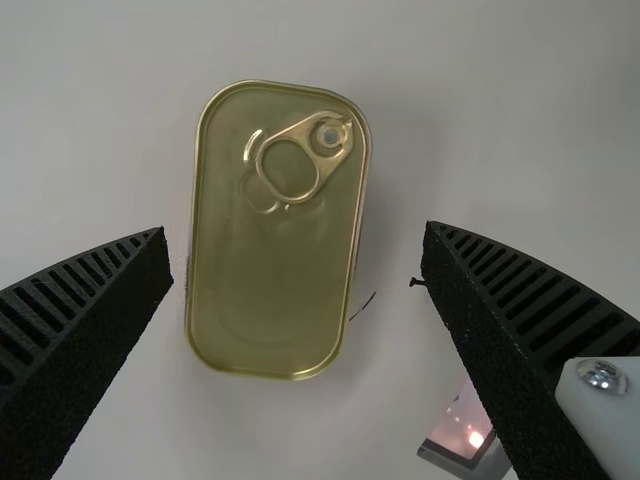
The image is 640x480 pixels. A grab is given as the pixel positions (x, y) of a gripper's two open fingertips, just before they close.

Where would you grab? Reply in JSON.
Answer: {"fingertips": [[177, 215], [372, 240]]}

